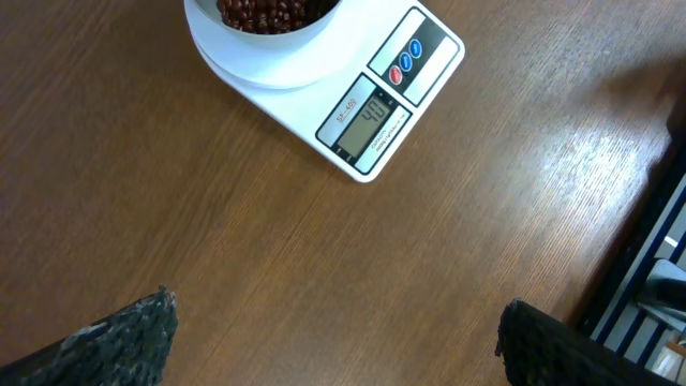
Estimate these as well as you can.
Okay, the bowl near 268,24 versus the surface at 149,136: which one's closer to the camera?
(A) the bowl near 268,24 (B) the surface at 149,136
A
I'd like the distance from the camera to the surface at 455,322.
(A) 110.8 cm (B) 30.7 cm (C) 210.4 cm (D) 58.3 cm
B
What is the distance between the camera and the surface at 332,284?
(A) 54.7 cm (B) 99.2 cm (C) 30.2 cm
C
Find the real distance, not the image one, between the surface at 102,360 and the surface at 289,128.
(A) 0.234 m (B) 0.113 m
A
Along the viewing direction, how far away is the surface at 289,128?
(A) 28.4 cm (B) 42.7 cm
A
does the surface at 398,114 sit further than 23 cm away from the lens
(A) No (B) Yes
B
